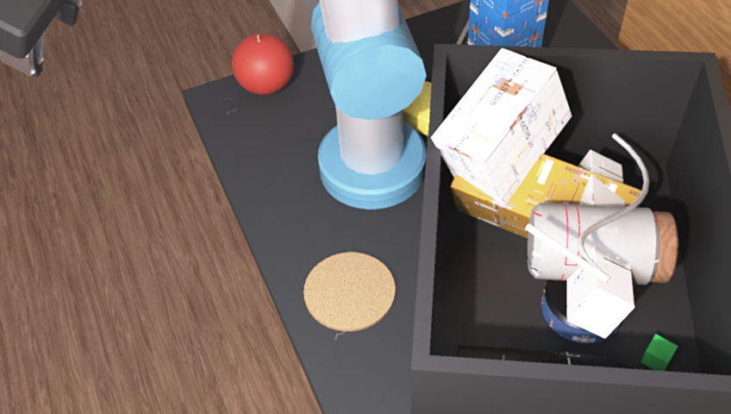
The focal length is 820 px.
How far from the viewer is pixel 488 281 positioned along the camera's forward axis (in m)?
0.91

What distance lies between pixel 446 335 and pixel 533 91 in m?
0.27

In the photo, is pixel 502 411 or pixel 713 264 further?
pixel 713 264

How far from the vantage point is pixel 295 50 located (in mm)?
2220

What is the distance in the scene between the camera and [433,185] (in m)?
0.78

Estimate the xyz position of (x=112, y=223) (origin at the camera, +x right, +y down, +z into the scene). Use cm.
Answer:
(-57.6, 3.8, 186.8)

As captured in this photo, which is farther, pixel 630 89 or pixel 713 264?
pixel 630 89

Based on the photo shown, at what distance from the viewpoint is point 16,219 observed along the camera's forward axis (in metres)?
1.89

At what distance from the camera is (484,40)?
105.3cm

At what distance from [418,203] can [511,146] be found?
8.74 inches

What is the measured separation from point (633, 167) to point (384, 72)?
364mm

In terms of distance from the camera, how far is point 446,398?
0.69m

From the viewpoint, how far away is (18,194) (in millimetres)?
1936

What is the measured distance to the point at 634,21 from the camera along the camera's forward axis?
4.605 feet

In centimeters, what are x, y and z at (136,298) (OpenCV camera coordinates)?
(-48.4, 19.4, 173.7)

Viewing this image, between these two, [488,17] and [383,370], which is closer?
[383,370]

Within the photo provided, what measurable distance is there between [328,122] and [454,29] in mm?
254
